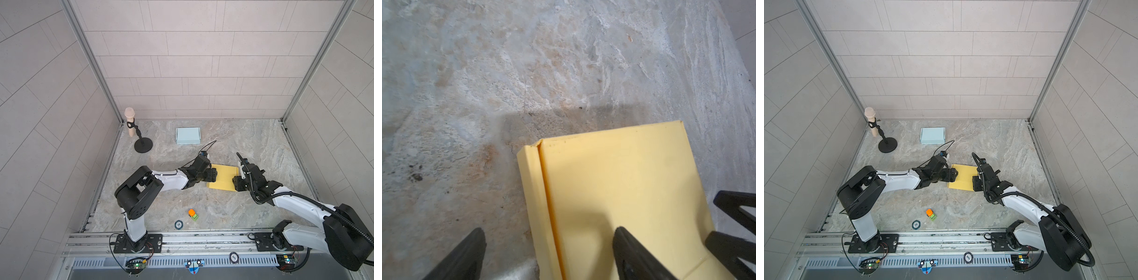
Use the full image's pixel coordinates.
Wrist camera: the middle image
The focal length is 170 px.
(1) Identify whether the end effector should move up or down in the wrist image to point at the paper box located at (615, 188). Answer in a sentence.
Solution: In the wrist camera image, pointing straight at the paper box located at (615, 188) requires the gripper to move up.
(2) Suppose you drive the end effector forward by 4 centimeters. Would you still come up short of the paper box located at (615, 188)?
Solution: no
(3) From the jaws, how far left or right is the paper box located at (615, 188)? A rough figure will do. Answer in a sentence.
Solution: The side offset from the fingertips to the paper box located at (615, 188) works out to 4 centimeters to the right.
